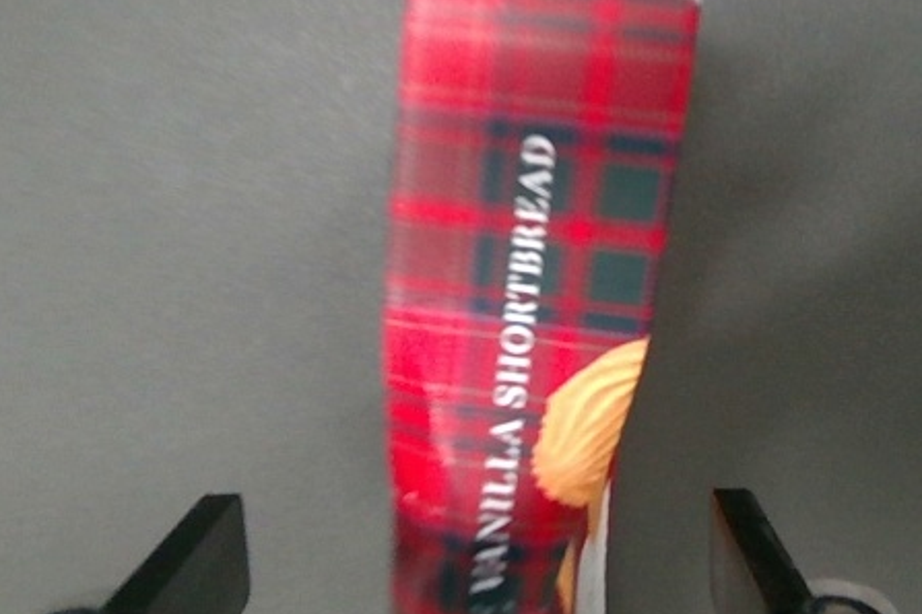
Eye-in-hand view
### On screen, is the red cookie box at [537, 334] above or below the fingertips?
above

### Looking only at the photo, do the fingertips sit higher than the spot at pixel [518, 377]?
no

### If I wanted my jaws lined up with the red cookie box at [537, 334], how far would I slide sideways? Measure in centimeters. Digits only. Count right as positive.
1.3

